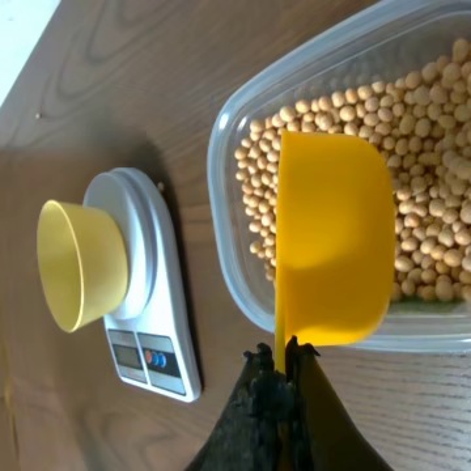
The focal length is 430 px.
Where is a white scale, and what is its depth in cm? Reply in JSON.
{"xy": [148, 334], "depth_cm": 39.7}
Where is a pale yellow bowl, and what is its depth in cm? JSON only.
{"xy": [81, 253], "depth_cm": 33.8}
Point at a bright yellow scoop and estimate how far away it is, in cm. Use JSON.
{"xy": [334, 244], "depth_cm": 11.1}
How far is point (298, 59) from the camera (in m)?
0.171
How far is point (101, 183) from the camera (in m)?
0.404
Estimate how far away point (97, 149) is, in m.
0.499
